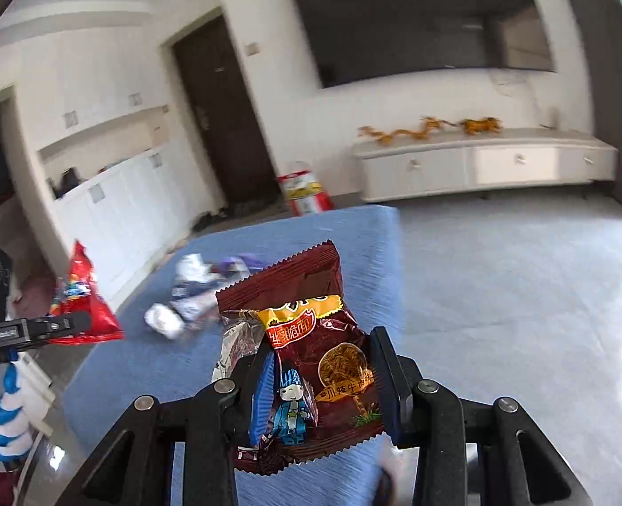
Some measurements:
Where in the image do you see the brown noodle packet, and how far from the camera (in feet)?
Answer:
column 315, row 352, 0.3 ft
